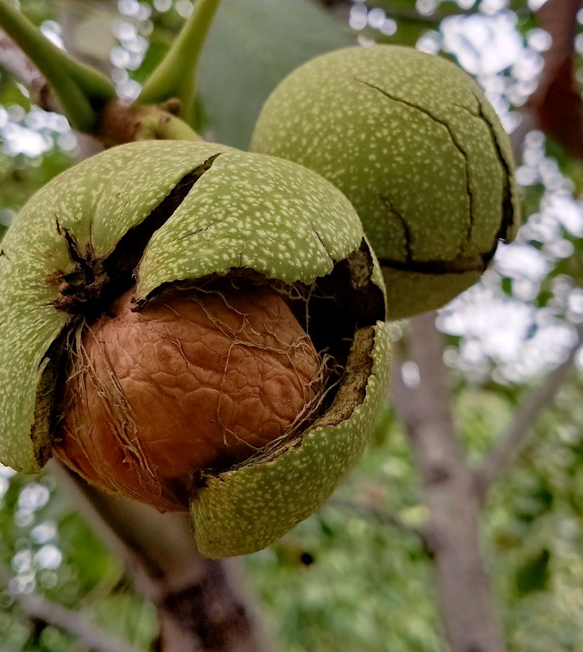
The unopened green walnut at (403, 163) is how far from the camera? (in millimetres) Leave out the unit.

151

